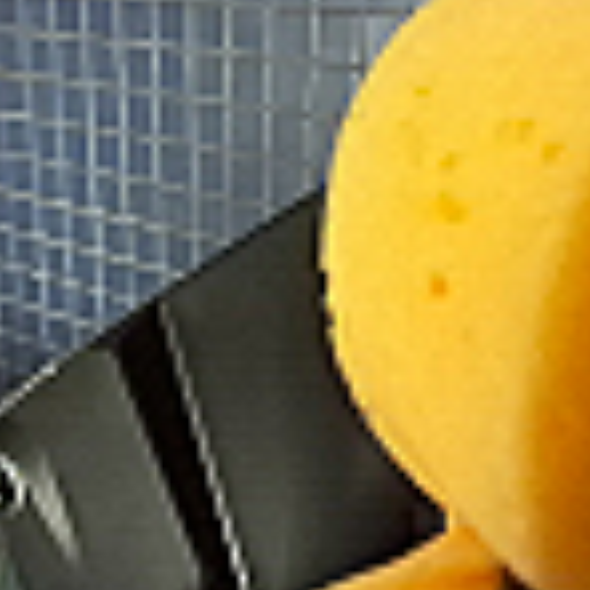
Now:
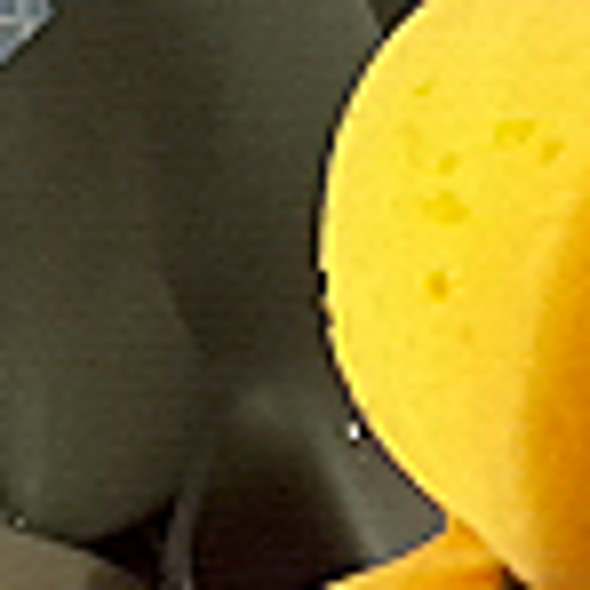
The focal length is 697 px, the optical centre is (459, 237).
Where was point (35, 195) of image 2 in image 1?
[266, 349]
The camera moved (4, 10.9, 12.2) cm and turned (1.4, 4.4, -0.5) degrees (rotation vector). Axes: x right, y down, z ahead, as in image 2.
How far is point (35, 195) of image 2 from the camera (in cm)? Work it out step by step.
Same point in image 1: (266, 349)
Lens distortion: small
Without the rotation = (266, 349) rotated by (-1.4, -4.4, 0.5) degrees = (205, 368)
Parallax in y = 368 - 195 = 173 px
Pixels from centre = 368 - 237 = 131 px
Depth = (focal length × move down - pixels from centre × move ahead) / parallax = (697 × 10.9 - 131 × 12.2) / 173 = (7597.3 - 1598.2) / 173 = 5999.1 / 173 = 34.7 cm
